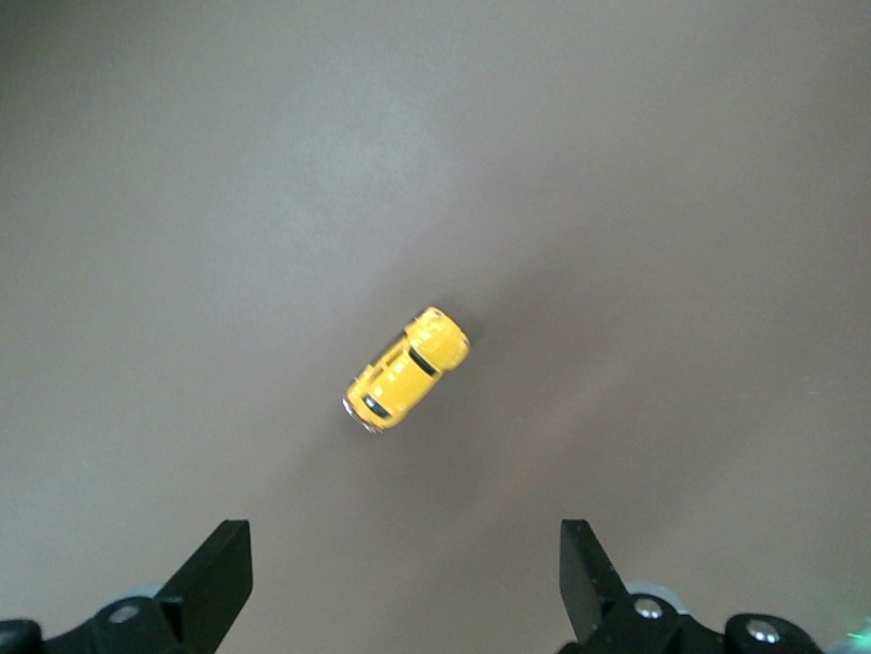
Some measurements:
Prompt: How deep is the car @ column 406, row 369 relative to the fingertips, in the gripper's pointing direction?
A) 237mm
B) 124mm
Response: A)

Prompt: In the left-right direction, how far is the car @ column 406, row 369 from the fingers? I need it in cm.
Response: Left: 1.5cm

